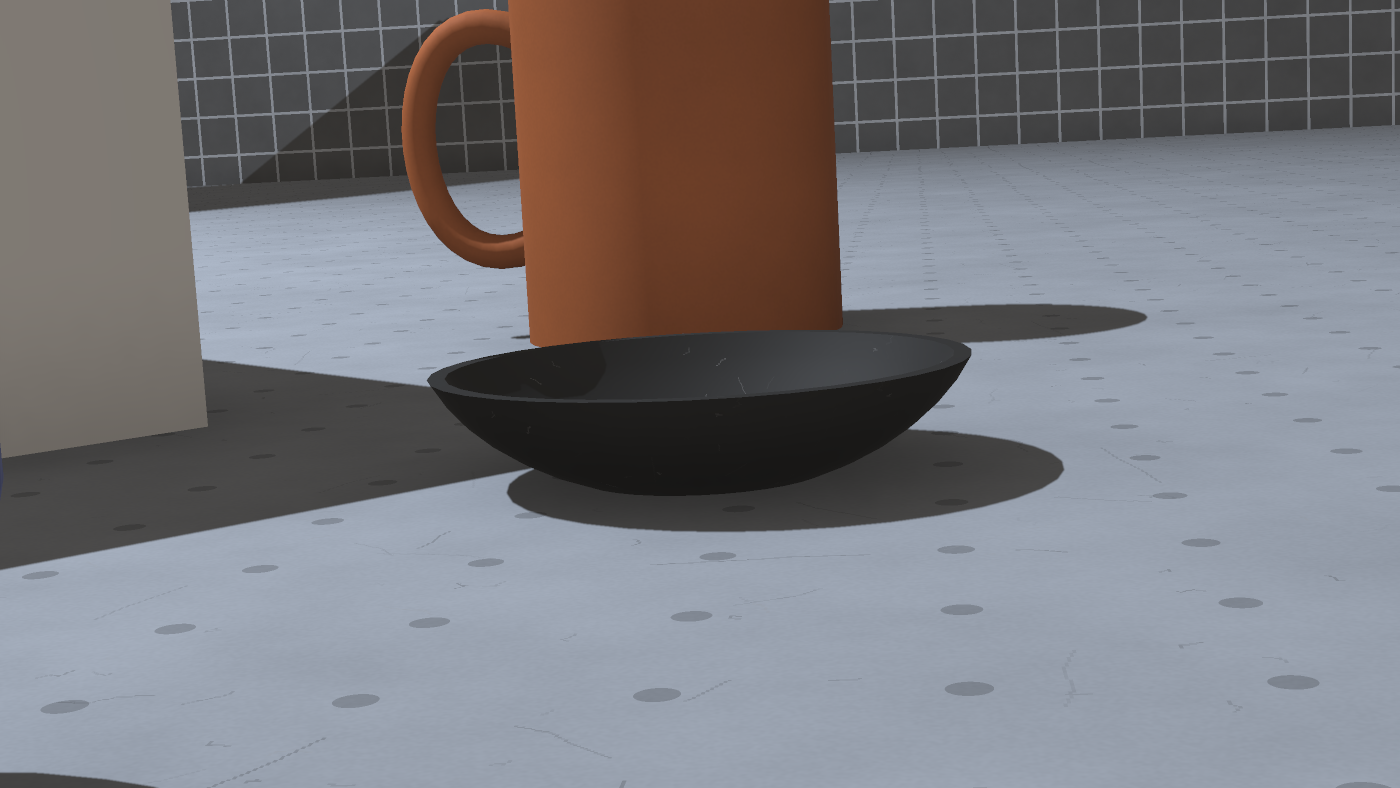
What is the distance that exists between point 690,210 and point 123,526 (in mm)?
229

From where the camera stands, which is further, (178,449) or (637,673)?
(178,449)

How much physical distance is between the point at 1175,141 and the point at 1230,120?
35.2 cm

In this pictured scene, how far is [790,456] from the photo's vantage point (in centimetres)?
30.7

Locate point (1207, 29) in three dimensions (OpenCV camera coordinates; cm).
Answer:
(73.3, -52.6, 284.2)

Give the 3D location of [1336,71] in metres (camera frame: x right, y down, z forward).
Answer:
(0.915, -0.464, 2.831)

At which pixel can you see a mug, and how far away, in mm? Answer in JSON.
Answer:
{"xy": [653, 164], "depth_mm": 517}

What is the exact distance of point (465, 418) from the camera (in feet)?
1.048

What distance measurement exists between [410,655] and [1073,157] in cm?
192.1

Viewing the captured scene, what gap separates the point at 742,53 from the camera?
517 millimetres

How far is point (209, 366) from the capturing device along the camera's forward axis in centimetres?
54.5

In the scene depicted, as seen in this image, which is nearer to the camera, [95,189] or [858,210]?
[95,189]

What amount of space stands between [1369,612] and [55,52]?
11.30 inches

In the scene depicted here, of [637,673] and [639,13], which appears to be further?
[639,13]

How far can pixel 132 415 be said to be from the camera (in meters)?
0.417

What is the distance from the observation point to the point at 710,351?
14.98 inches

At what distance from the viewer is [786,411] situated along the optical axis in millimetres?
297

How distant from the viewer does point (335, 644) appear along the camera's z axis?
23.8cm
